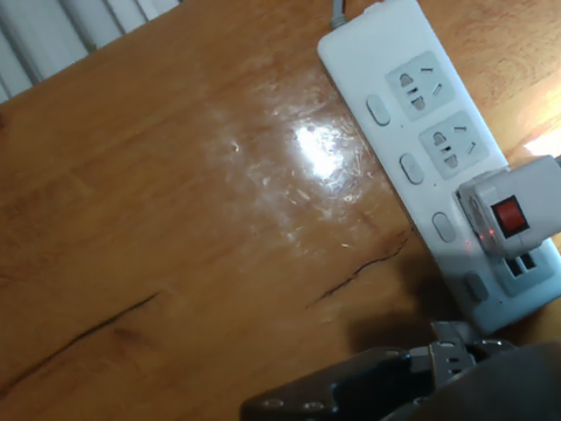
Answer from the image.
Operator: Tell me the width of the socket at (420, 85) in the real world.
Robot: 3.3 centimetres
